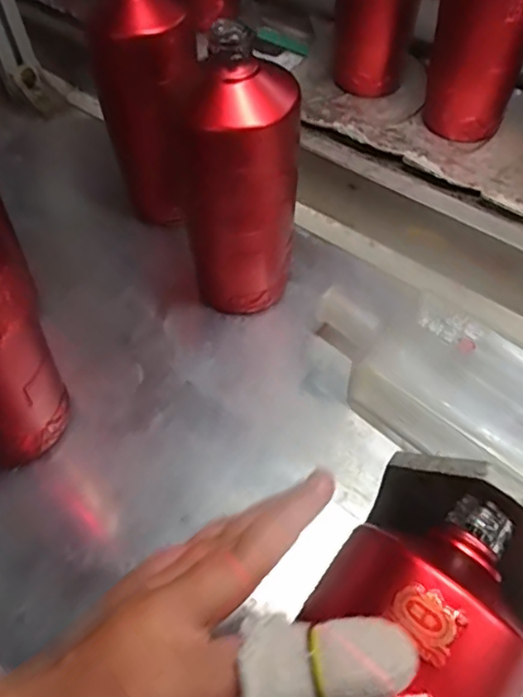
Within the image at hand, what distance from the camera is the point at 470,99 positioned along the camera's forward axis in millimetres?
535

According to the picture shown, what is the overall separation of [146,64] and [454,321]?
0.293 m

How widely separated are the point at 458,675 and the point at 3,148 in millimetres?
621

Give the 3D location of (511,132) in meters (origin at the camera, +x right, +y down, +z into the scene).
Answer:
(0.245, -0.213, 0.572)

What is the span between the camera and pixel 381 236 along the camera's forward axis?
58.7 cm

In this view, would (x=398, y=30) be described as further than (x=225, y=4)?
No

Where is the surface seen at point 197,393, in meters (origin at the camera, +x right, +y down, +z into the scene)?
(-0.047, 0.032, 0.439)

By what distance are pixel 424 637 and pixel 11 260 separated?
0.256m

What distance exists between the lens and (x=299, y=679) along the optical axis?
0.661 feet

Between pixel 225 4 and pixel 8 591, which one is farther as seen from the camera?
pixel 225 4

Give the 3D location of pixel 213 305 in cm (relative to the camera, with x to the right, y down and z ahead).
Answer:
(-3.8, -3.5, 47.8)

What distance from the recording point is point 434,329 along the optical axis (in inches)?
16.01

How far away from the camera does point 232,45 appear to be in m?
0.337

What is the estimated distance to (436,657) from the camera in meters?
0.214

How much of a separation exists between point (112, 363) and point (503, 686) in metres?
0.317

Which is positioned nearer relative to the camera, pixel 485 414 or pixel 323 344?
pixel 485 414

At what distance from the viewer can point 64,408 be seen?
412 mm

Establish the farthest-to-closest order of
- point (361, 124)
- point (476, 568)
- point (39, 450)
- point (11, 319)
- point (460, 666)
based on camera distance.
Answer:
point (361, 124), point (39, 450), point (11, 319), point (476, 568), point (460, 666)

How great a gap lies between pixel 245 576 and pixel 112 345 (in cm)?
26.1

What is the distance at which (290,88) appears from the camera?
354mm

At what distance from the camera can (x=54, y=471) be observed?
408mm

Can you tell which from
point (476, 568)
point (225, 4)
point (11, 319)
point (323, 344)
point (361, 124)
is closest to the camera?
point (476, 568)

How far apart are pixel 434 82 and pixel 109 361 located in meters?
0.397
